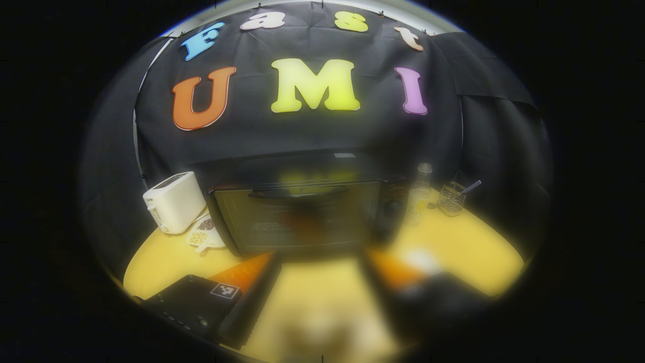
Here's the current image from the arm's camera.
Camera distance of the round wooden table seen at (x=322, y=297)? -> about 20.7 centimetres
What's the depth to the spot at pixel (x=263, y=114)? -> about 48.9 centimetres
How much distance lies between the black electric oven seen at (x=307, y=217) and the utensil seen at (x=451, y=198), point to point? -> about 45.9 centimetres
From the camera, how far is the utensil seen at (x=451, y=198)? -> about 38.7 centimetres
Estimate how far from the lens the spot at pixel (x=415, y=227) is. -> about 36.1 centimetres
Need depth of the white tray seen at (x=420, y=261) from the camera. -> about 23.4 centimetres
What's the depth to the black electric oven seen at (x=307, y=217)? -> about 23.7 centimetres
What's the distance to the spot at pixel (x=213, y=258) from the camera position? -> about 27.2 centimetres
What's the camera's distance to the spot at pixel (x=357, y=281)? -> about 23.6 centimetres
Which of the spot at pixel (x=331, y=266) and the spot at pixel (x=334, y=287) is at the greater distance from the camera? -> the spot at pixel (x=331, y=266)
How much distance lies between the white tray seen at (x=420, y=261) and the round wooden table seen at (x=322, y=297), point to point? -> about 19.6 centimetres
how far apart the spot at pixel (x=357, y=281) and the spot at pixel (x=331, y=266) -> about 6.2 centimetres
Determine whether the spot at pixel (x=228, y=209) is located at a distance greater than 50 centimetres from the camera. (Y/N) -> N
